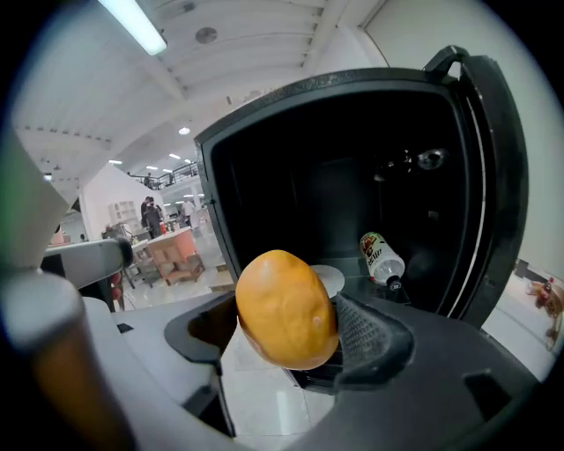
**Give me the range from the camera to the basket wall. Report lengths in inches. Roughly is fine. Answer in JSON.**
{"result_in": null}

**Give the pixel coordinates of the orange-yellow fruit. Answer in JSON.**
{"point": [286, 308]}

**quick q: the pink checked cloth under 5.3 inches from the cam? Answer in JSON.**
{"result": null}

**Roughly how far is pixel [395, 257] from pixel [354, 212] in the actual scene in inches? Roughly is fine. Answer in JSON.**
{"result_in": 8}

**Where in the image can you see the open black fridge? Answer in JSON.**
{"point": [352, 158]}

